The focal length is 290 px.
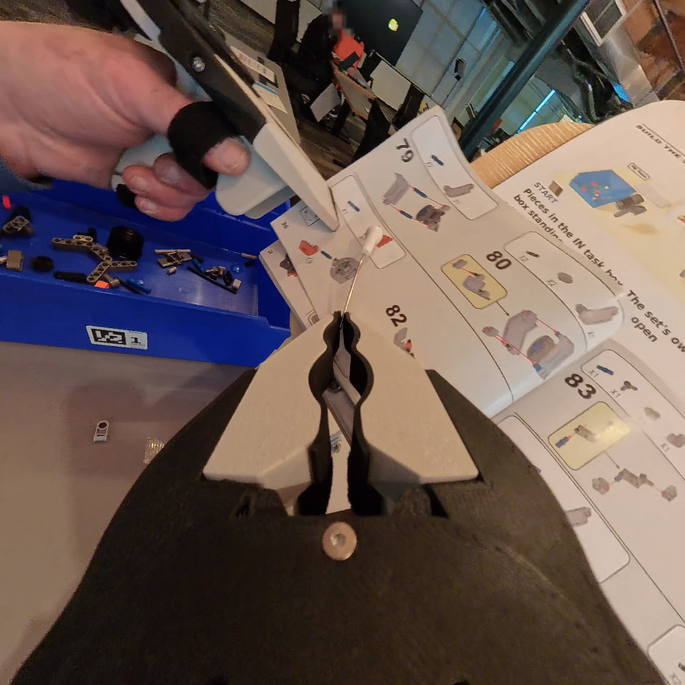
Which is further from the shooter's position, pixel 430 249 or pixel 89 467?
pixel 89 467

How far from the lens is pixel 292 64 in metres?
3.514

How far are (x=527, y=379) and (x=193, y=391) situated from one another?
0.279 metres

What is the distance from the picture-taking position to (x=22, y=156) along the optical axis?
162 mm

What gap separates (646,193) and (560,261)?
8.5cm

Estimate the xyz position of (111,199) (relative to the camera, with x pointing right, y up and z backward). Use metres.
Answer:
(-0.266, 0.164, -0.331)

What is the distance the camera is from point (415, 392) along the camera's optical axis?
8.6 centimetres

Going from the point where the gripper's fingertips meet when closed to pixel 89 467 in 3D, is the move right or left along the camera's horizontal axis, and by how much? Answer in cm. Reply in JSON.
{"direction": "left", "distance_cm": 19.1}

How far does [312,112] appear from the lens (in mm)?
4163

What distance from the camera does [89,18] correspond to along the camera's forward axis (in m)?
1.232

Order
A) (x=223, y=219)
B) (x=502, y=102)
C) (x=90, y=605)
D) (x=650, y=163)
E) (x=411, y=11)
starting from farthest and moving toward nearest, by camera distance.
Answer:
(x=411, y=11)
(x=502, y=102)
(x=223, y=219)
(x=650, y=163)
(x=90, y=605)

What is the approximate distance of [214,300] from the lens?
0.354m

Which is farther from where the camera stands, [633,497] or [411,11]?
[411,11]

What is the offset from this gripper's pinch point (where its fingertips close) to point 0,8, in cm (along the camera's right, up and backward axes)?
(-231.6, 224.5, -179.4)

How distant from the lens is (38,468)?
203mm

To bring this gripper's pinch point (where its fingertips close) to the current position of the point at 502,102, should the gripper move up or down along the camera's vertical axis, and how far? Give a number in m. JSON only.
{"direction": "up", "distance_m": 0.554}

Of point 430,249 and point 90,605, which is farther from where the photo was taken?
point 430,249

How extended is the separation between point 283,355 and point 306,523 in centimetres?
5.8

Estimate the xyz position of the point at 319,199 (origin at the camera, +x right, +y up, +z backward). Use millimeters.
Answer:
(-14, 86, -173)

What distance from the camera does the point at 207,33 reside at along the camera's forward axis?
153mm

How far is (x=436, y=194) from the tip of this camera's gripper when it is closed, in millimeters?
93

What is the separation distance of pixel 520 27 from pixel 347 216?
25.284ft

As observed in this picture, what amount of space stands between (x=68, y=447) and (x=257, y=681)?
0.882ft

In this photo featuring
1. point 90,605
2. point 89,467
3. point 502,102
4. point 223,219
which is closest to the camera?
point 90,605

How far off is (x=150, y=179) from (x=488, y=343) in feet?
0.742

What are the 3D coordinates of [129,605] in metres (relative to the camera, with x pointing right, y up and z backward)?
(-0.031, -0.038, -0.042)

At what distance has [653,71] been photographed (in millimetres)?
4209
